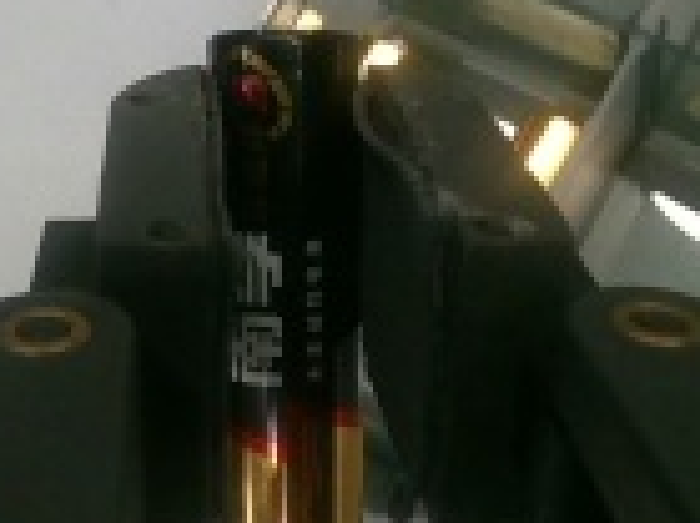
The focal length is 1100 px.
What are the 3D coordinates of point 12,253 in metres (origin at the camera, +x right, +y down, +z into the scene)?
(-0.066, -0.001, 0.207)

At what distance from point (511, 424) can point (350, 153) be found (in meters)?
0.031

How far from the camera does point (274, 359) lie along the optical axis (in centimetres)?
10.1

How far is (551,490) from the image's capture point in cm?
7.8

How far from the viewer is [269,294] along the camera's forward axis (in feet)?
0.324

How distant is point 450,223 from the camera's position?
0.079m

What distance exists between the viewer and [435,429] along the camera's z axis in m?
0.081

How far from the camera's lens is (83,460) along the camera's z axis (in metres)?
0.061

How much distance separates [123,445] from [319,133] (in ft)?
0.141

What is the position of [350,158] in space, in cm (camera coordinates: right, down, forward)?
(0.0, -1.0, 10.0)

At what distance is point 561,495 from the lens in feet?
0.254

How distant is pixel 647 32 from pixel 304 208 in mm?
69

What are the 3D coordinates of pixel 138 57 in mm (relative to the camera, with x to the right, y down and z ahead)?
(-41, -40, 208)

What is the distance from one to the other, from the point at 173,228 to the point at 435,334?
20mm

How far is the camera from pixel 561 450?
0.254ft

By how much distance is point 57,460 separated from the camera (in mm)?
61
